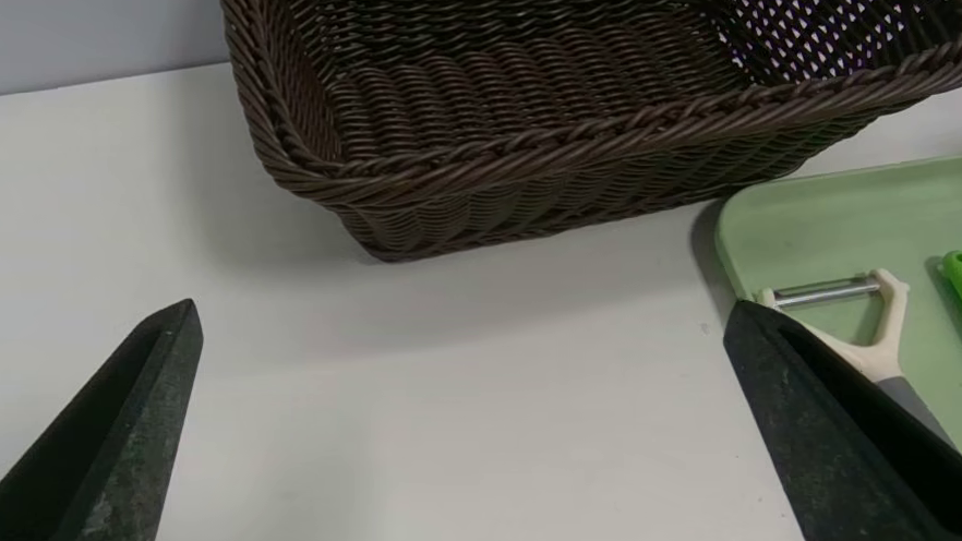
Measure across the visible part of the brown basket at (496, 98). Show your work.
True span ≈ 26.2 cm
Opposite edges: (243, 106), (908, 106)
Span in pixels = 908 - 243 = 665 px
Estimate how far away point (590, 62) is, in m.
0.399
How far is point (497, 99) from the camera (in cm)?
38.8
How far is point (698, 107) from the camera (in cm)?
25.9
